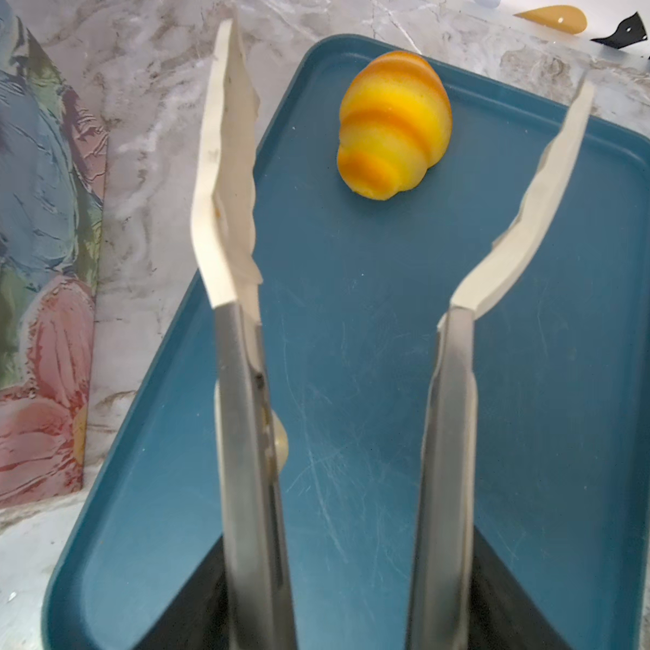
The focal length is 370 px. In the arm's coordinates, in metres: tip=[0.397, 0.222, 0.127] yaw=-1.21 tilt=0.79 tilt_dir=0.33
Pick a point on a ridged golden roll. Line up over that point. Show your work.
Ridged golden roll: pixel (396, 114)
Where the gripper would land: (339, 492)
Gap right in the picture ≈ 0.031 m
Gap up in the picture ≈ 0.186 m
Picture right, in the arm's axes = (cos(yaw), sin(yaw)) = (cos(-1.21), sin(-1.21)) = (0.353, -0.936)
Picture up, in the arm's axes = (-sin(yaw), cos(yaw)) = (0.936, 0.353)
Move = gap right × picture right + gap up × picture up = 0.031 × (0.353, -0.936) + 0.186 × (0.936, 0.353) = (0.185, 0.037) m
Target = tip + move = (0.397, 0.222) + (0.185, 0.037) = (0.582, 0.259) m
Length of the move = √(0.185² + 0.037²) = 0.189 m
Lined up already (within 0.02 m)? 0.189 ≥ 0.02, so no
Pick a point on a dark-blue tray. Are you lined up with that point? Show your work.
Dark-blue tray: pixel (364, 265)
Where the gripper would land: (339, 492)
Gap right in the picture ≈ 0.014 m
Gap up in the picture ≈ 0.119 m
Picture right, in the arm's axes = (cos(yaw), sin(yaw)) = (cos(-1.21), sin(-1.21)) = (0.353, -0.936)
Picture up, in the arm's axes = (-sin(yaw), cos(yaw)) = (0.936, 0.353)
Move = gap right × picture right + gap up × picture up = 0.014 × (0.353, -0.936) + 0.119 × (0.936, 0.353) = (0.116, 0.029) m
Target = tip + move = (0.397, 0.222) + (0.116, 0.029) = (0.513, 0.251) m
Length of the move = √(0.116² + 0.029²) = 0.120 m
Lined up (within 0.02 m)? 0.120 ≥ 0.02, so no
